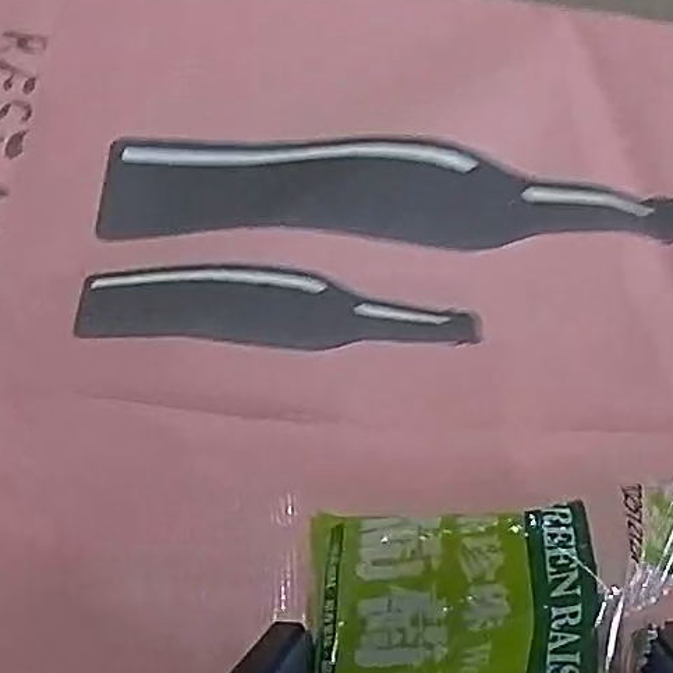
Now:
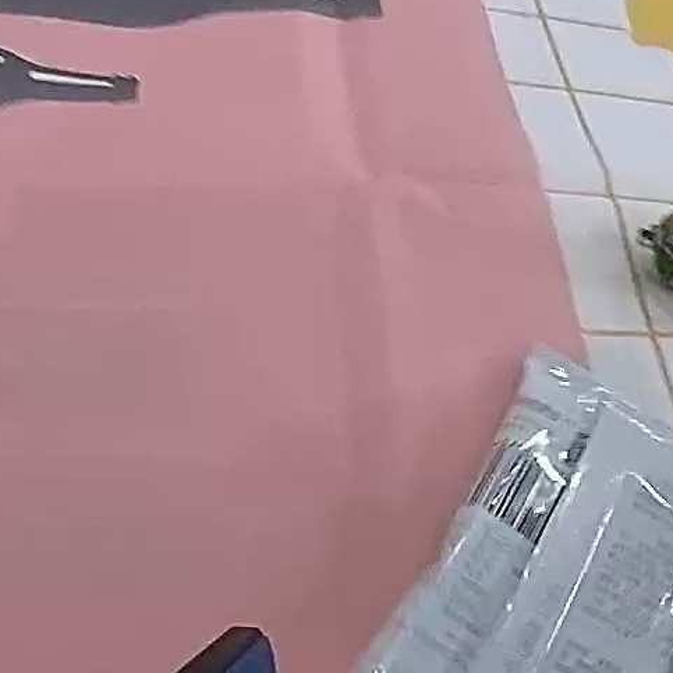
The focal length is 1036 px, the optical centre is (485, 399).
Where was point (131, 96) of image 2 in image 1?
[471, 336]
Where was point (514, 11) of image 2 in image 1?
out of view
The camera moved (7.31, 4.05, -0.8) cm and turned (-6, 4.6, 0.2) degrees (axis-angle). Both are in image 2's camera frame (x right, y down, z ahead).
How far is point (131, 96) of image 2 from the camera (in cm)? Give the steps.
Match in image 1: (471, 336)
Lens distortion: too large to triangulate
Depth by eye: about 26.3 cm
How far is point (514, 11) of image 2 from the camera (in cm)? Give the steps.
Match in image 1: out of view, so can't triangulate
Depth by eye: about 33.6 cm
